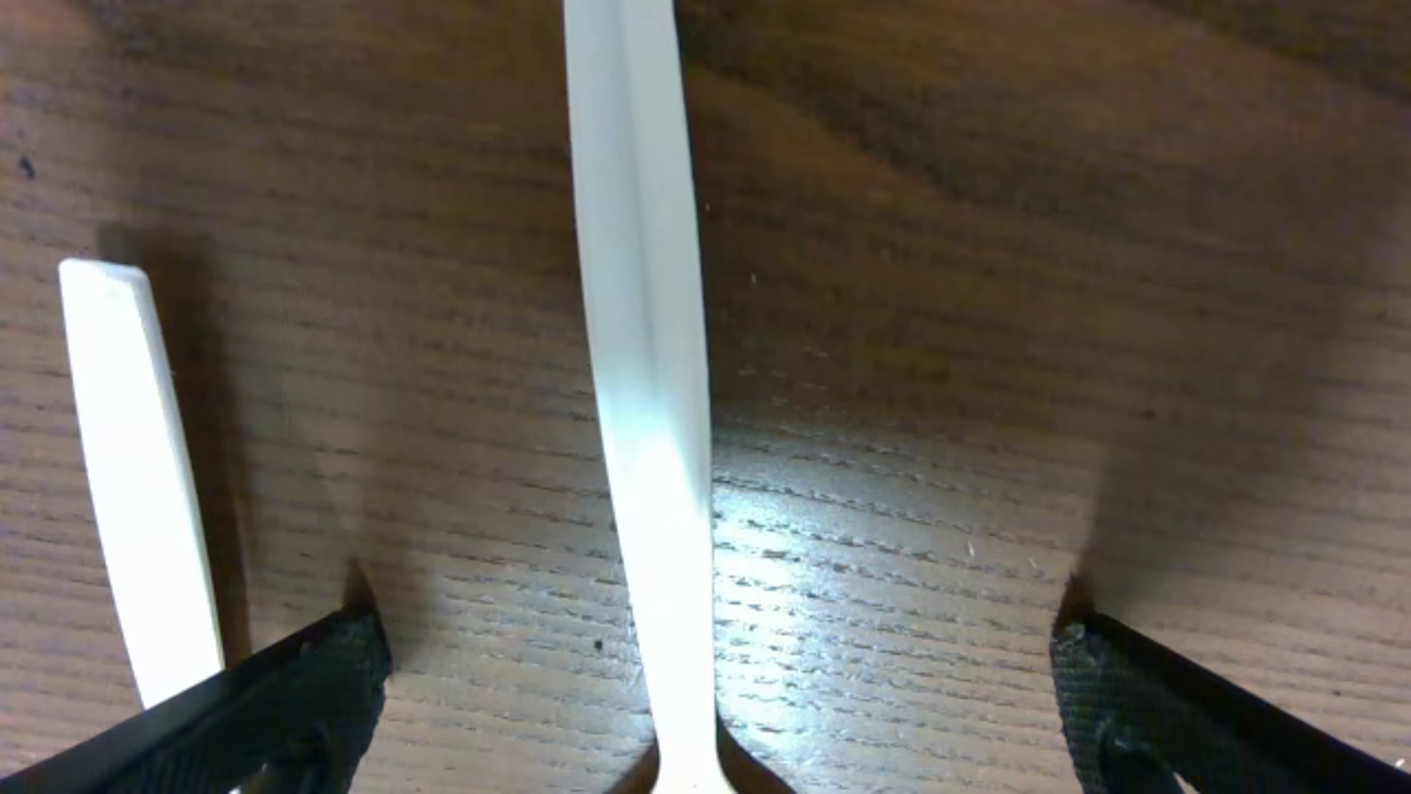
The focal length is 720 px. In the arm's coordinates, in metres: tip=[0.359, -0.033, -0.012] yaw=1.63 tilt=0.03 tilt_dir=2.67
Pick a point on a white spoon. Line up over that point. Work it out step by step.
White spoon: pixel (633, 199)
Spot straight below the gripper: (703, 651)
Offset right in the image ≈ -0.007 m
Offset up in the image ≈ 0.060 m
Image right, in the arm's axes = (cos(yaw), sin(yaw)) = (cos(1.63), sin(1.63)) = (-0.059, 0.998)
Image up, in the arm's axes = (-sin(yaw), cos(yaw)) = (-0.998, -0.059)
Move = offset right × image right + offset up × image up = -0.007 × (-0.059, 0.998) + 0.060 × (-0.998, -0.059) = (-0.059, -0.011) m
New position = tip + move = (0.359, -0.033) + (-0.059, -0.011) = (0.300, -0.044) m
Distance to move = √((-0.059)² + (-0.011)²) = 0.060 m
Lined up already (within 0.02 m)? 0.060 ≥ 0.02, so no
